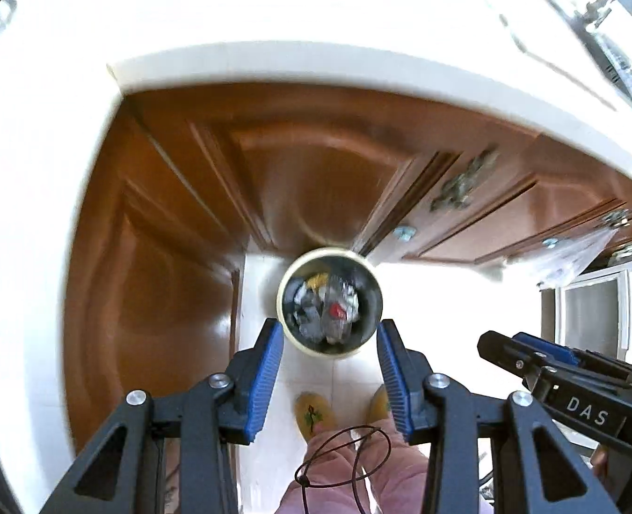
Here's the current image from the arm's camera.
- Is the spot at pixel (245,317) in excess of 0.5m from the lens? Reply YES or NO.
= YES
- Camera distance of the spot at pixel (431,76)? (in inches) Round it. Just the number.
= 5
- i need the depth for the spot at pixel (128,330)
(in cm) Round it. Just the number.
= 24
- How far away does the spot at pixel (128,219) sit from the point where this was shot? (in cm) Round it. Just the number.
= 22
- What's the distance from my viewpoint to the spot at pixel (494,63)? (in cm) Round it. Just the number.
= 13
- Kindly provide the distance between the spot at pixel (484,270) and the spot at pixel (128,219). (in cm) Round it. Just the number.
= 97
